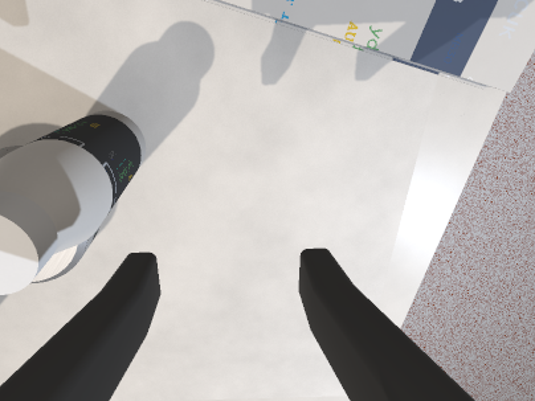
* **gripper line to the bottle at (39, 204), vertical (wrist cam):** 0.018 meters up
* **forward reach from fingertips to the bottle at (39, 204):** 0.013 meters
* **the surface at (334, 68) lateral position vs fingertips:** 0.064 meters to the right
